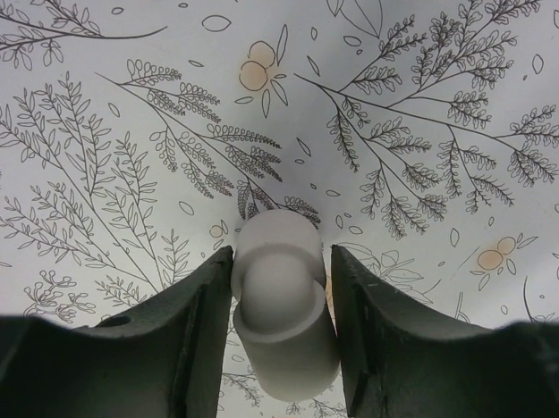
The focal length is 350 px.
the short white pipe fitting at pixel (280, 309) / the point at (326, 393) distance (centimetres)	12
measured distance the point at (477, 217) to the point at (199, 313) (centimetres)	13
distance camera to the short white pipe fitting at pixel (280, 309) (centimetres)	11
